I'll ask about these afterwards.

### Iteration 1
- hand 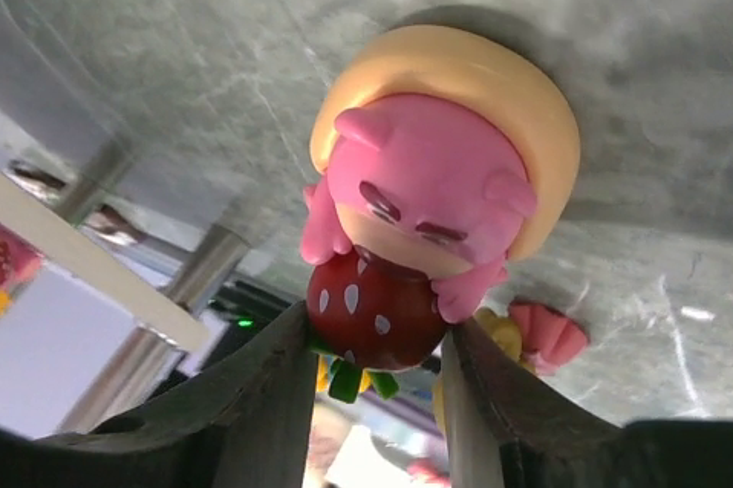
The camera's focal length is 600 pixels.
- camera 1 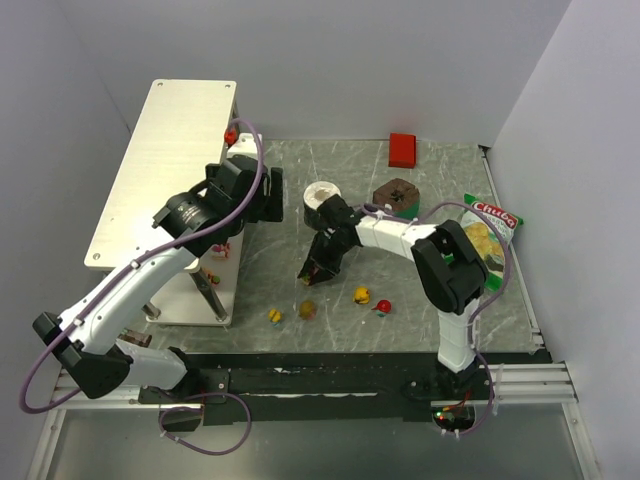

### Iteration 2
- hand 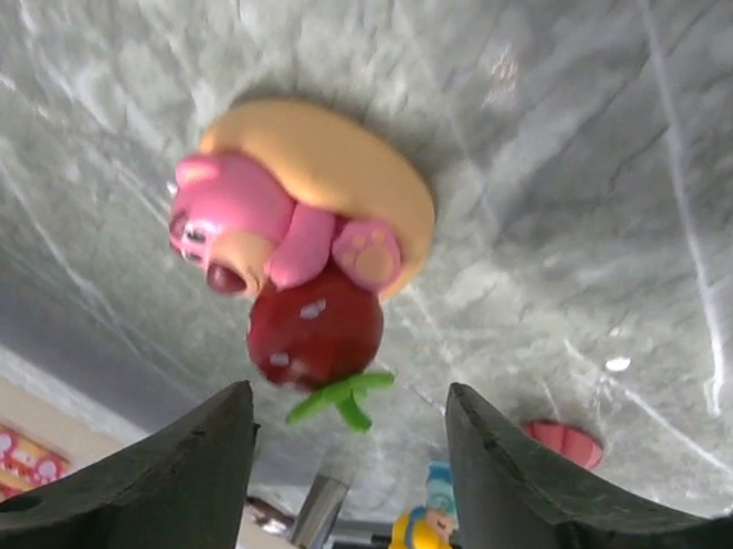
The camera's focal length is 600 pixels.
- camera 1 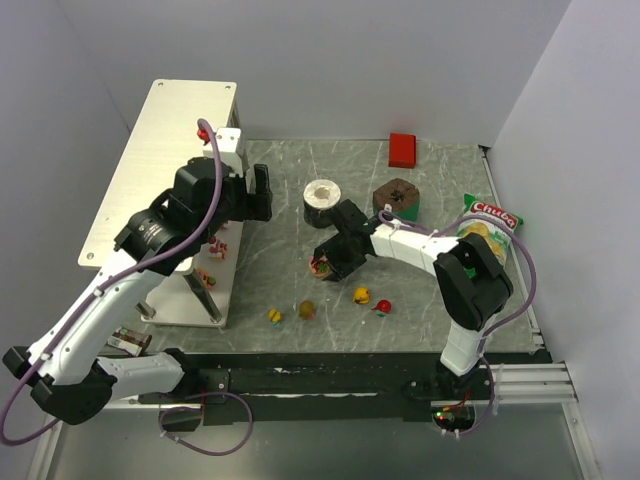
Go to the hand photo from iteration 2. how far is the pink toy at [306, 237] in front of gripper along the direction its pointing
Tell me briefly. It's 1.4cm.
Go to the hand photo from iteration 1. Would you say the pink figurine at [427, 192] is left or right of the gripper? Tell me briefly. Right.
